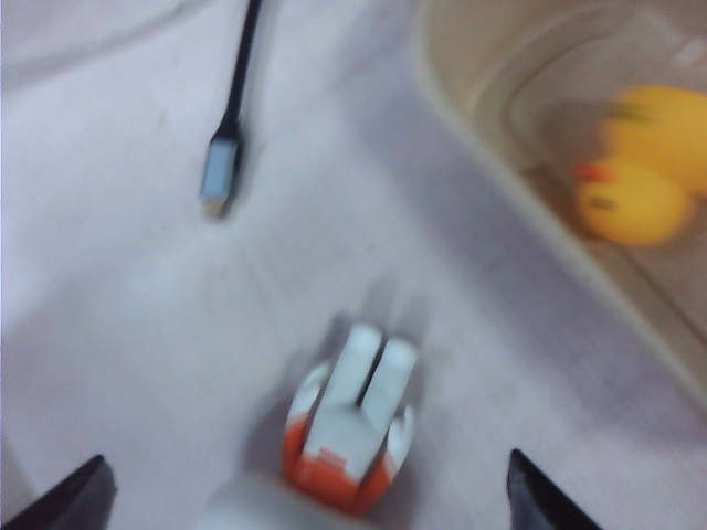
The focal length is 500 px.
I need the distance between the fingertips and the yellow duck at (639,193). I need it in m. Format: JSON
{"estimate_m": 0.109}

